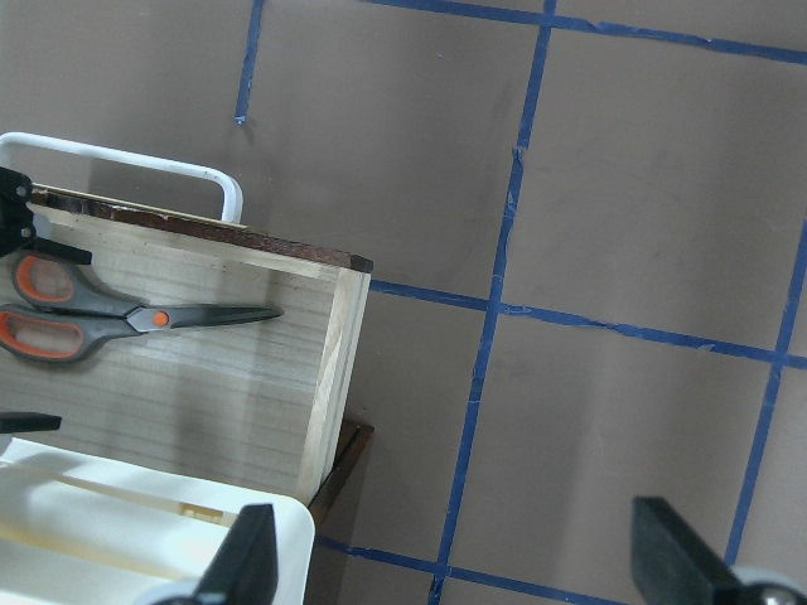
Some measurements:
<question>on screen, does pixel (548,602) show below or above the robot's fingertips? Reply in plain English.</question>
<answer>Pixel (548,602) appears below the robot's fingertips in the 2D image.</answer>
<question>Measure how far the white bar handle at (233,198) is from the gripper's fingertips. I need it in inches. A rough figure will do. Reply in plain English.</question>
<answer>From the fingertips, the distance to the white bar handle at (233,198) comes to 10in.</answer>
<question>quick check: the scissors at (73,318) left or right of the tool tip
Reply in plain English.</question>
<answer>Aligning the TCP with the scissors at (73,318) requires a shift to the left.</answer>
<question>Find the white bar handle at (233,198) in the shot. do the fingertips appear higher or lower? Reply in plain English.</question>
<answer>In the shot, the fingertips appear lower than the white bar handle at (233,198).</answer>
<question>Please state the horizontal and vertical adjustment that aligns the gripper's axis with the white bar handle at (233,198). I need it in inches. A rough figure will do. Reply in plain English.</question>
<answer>In gripper coordinates, pointing the fingers straight at the white bar handle at (233,198) calls for a shift of 5in left and 4in up.</answer>
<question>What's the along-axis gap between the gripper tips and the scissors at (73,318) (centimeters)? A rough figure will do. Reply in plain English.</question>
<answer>The fingertips would draw even with the scissors at (73,318) after a forward move of 24cm.</answer>
